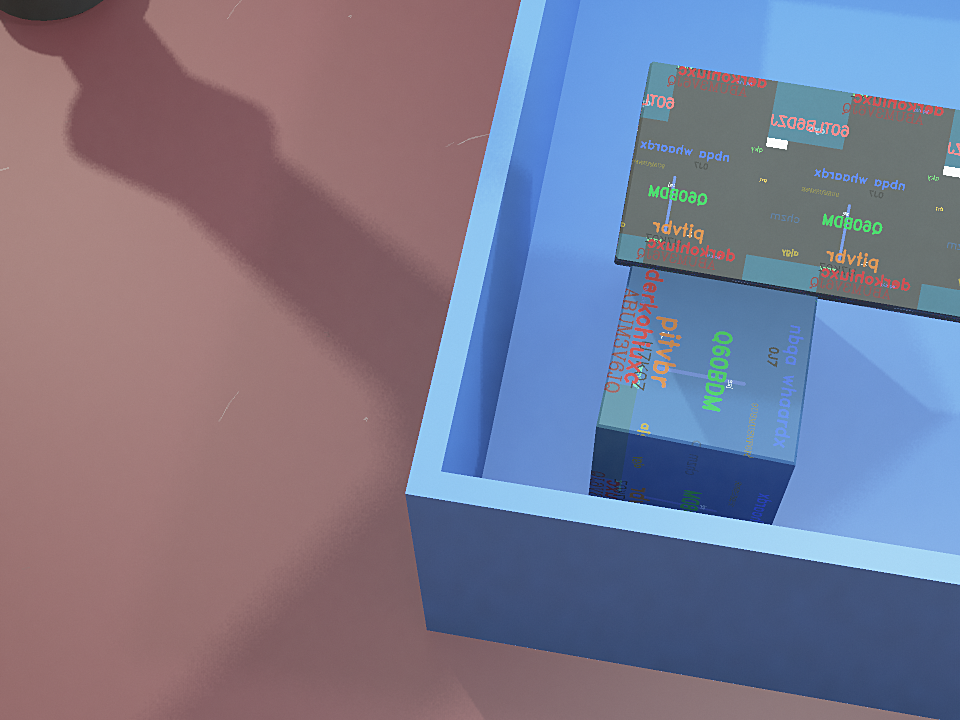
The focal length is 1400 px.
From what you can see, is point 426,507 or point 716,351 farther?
point 716,351

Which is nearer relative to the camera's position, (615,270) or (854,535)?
(854,535)

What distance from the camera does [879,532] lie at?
1.741 ft

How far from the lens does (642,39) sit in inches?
25.92

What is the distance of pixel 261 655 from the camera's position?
514 mm

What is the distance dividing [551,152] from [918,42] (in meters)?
0.18

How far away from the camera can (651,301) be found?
0.49 m

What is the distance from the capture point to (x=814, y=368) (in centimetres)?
56.7

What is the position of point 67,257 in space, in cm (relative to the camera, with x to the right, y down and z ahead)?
(-17.9, -4.4, 60.6)

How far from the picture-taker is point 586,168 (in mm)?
621

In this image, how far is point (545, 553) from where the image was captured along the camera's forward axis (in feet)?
1.42

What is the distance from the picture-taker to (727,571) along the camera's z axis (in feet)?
1.38

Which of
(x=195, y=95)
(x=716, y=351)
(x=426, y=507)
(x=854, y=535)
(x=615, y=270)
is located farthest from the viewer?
(x=195, y=95)

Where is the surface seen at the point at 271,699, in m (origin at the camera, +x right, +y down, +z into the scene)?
(-0.075, 0.123, 0.506)

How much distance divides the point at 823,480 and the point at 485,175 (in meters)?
0.18

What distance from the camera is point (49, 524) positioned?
0.54 metres

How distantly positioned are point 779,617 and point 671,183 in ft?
0.46

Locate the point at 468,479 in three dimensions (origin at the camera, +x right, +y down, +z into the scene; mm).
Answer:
(-3, 36, 416)

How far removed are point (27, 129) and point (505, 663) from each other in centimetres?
33.4

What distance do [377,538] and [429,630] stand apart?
4.2 cm

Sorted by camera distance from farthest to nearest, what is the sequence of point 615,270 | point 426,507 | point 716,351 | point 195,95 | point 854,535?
point 195,95 → point 615,270 → point 854,535 → point 716,351 → point 426,507

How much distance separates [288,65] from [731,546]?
35.8cm

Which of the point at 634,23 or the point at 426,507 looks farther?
the point at 634,23
